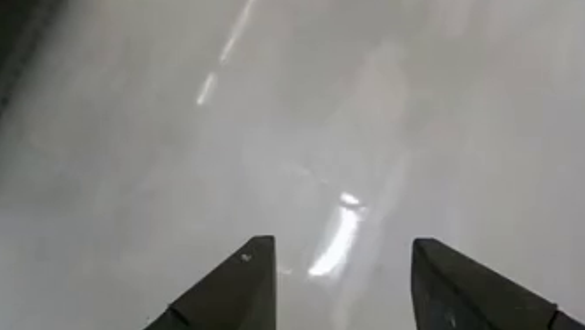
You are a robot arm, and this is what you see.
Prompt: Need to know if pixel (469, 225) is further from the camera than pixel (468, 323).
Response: Yes

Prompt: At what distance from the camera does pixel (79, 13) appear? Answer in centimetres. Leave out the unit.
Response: 27.8

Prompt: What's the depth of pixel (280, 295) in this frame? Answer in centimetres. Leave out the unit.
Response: 26.6

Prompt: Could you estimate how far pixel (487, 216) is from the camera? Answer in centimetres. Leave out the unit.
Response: 28.7

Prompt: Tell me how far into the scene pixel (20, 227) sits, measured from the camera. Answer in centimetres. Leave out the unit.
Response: 25.6

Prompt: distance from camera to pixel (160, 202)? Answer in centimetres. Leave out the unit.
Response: 26.7

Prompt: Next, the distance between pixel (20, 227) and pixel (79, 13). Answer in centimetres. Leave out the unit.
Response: 10.7

